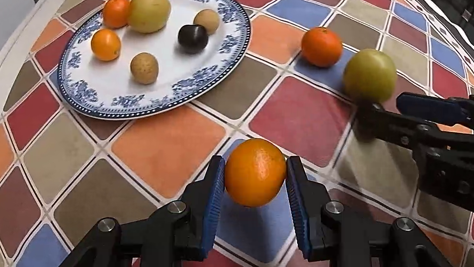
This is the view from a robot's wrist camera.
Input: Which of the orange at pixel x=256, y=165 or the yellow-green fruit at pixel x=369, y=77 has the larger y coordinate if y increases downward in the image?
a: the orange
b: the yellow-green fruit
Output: a
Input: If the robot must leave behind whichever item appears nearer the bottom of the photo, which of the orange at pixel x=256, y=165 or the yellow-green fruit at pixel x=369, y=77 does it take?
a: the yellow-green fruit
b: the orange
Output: a
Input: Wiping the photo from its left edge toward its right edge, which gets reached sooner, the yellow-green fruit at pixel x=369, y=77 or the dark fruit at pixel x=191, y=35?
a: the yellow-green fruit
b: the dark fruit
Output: b
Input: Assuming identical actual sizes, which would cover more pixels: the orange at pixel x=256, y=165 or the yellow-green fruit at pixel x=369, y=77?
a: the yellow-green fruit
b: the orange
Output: b
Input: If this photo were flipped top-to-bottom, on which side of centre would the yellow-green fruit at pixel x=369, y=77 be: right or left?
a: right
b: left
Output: a
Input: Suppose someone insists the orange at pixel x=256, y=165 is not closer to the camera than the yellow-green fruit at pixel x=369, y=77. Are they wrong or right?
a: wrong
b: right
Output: a
